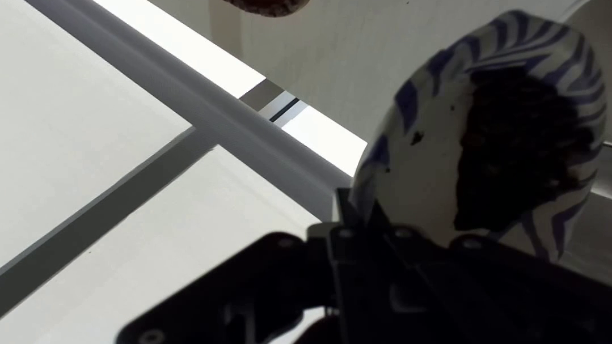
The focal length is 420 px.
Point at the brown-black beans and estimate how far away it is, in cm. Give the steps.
Pixel: (521, 150)
Edge pixels: (461, 146), (594, 156)
Size in the image = √((594 - 461)² + (156 - 146)²) = 133 px
Physical size ≈ 5.4 cm
Distance = focal length · physical size / size in the image = 420 · 5.4 / 133 = 17.1 cm
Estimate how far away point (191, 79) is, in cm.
69.7
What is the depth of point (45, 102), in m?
0.64
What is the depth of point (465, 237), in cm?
12.4
